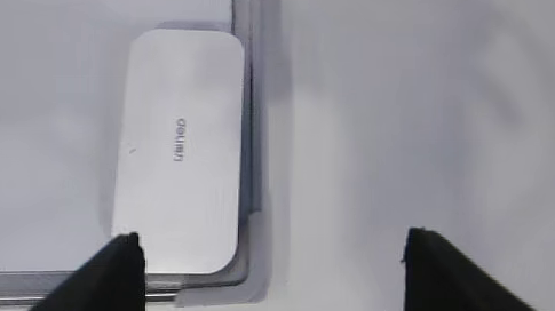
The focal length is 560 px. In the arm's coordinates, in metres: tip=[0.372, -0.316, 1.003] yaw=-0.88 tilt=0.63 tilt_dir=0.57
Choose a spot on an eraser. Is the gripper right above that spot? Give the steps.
Eraser: at (182, 150)
Spot straight below the gripper: (235, 263)
Gap right in the picture: about -0.029 m
Gap up in the picture: about 0.058 m
Picture right, in the arm's axes = (cos(yaw), sin(yaw)) = (cos(-0.88), sin(-0.88)) = (0.637, -0.771)
Picture up, in the arm's axes = (-sin(yaw), cos(yaw)) = (0.771, 0.637)
Move = gap right * picture right + gap up * picture up = -0.029 * (0.637, -0.771) + 0.058 * (0.771, 0.637) = (0.026, 0.059) m
Target = tip + move = (0.372, -0.316) + (0.026, 0.059) = (0.398, -0.257) m
Length of the move = sqrt(0.026^2 + 0.059^2) = 0.064 m
Lined up (within 0.02 m)? 0.064 >= 0.02, so no
